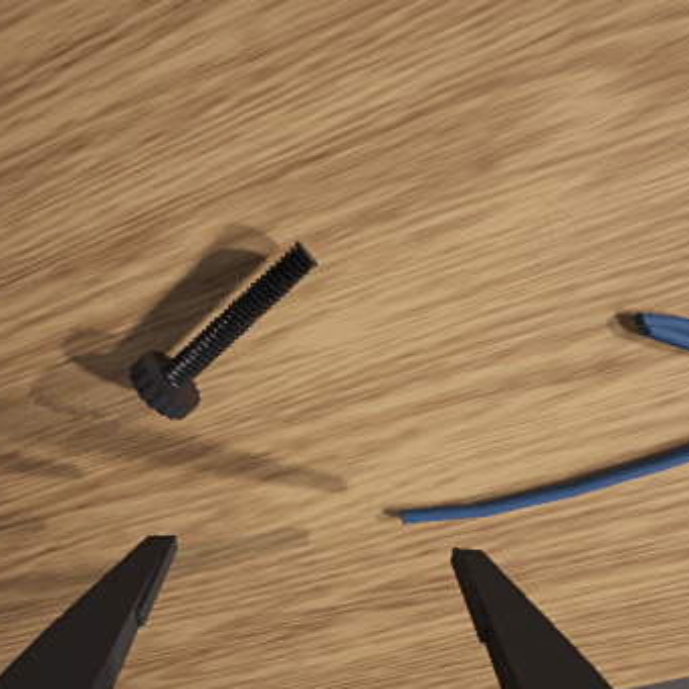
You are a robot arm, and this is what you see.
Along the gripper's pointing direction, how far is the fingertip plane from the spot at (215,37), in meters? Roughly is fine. Roughly 0.03 meters
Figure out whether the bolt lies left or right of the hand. Left
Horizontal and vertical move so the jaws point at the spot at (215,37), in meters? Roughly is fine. 0.03 meters to the left, 0.15 meters up
